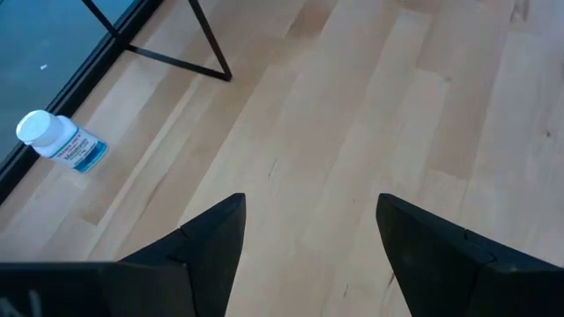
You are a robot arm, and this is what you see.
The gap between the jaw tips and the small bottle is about 35 cm.
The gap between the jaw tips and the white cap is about 35 cm.
